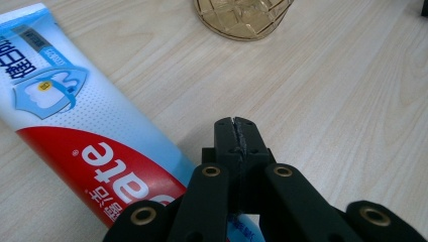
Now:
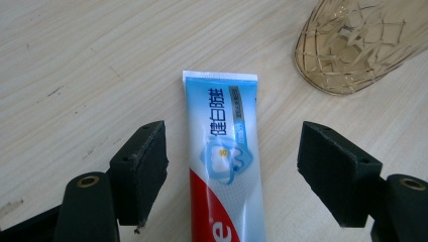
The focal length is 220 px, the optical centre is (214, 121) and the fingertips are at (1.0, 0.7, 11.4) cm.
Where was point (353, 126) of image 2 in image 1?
[255, 72]
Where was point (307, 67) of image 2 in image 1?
[202, 8]
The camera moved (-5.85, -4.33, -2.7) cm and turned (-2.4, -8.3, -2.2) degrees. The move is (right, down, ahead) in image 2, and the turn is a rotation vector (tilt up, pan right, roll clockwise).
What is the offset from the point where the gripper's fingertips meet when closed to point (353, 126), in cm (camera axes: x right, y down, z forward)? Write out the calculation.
Same point in image 1: (255, 72)
Lens distortion: small
Corrected for the turn = (255, 72) rotated by (2.4, 8.3, 2.2) degrees = (292, 62)
Disparity in y = 62 - 126 = -64 px
Pixels from centre = 62 - 121 = -59 px
Depth = (focal length * move down - pixels from centre * move ahead) / disparity = (220 * (-4.33) - (-59) * (-2.7)) / (-64) = (-952.6 - 159.3) / (-64) = -1111.9 / (-64) = 17.4 cm
Right of the camera ≈ 11.2 cm
Down from the camera ≈ 0.4 cm
From the fingertips = (right, down, depth) - fingertips = (11.2, 0.4, 17.4) - (1.0, 0.7, 11.4) = (10.2, -0.3, 6.0) cm
Would closing now pinch that exact spot? no
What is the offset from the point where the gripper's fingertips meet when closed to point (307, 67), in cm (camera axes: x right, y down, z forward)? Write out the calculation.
Same point in image 1: (202, 8)
Lens distortion: small
Corrected for the turn = (202, 8) rotated by (2.4, 8.3, 2.2) degrees = (239, -4)
Disparity in y = -4 - 67 = -71 px
Pixels from centre = -4 - 121 = -125 px
Depth = (focal length * move down - pixels from centre * move ahead) / disparity = (220 * (-4.33) - (-125) * (-2.7)) / (-71) = (-952.6 - 337.5) / (-71) = -1290.1 / (-71) = 18.2 cm
Right of the camera = (x - centre x) * depth / focal length = (307 - 214) * 18.2 / 220 = 7.7 cm
Down from the camera = (y - centre y) * depth / focal length = (67 - 121) * 18.2 / 220 = -4.5 cm
From the fingertips = (right, down, depth) - fingertips = (7.7, -4.5, 18.2) - (1.0, 0.7, 11.4) = (6.7, -5.2, 6.8) cm
Would closing now pinch that exact spot? no
